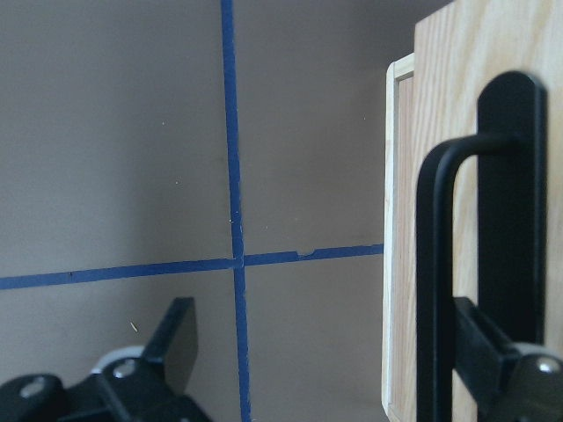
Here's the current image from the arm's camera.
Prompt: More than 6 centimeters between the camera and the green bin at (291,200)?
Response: I can't tell, because I don't see any green bin.

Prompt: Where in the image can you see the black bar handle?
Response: (433,290)

